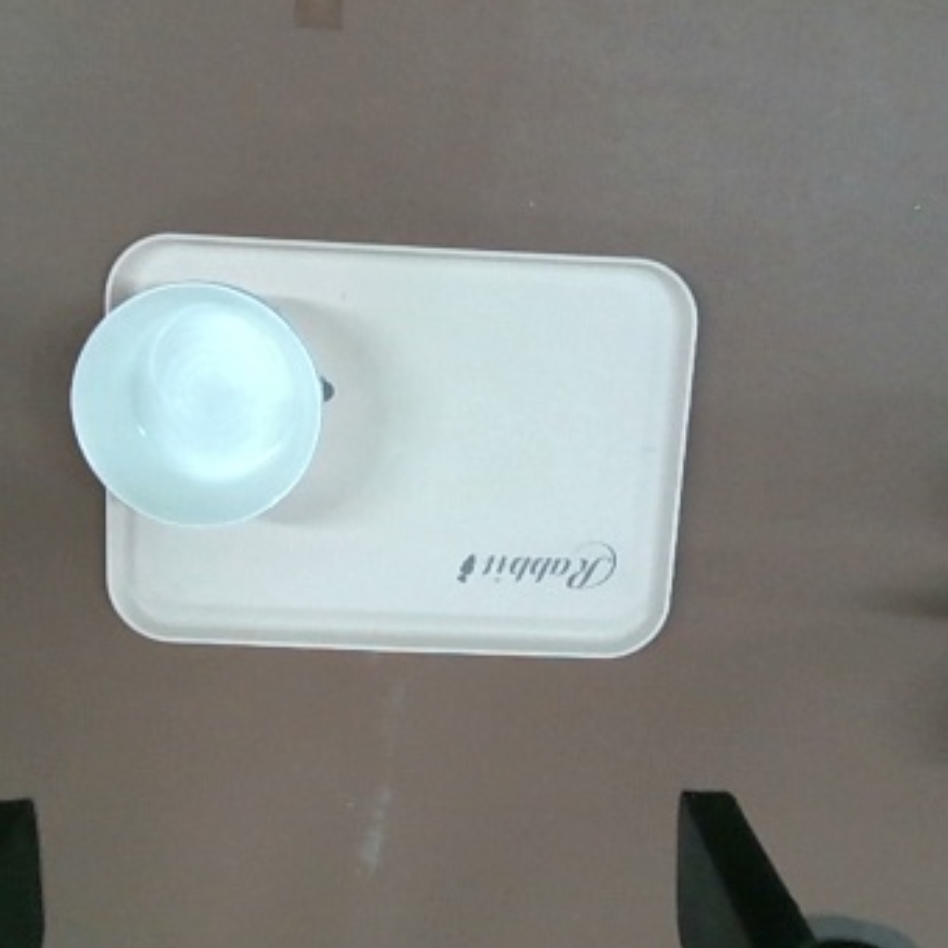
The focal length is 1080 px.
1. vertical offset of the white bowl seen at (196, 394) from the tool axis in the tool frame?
0.035 meters up.
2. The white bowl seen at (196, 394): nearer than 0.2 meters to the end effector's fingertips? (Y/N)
N.
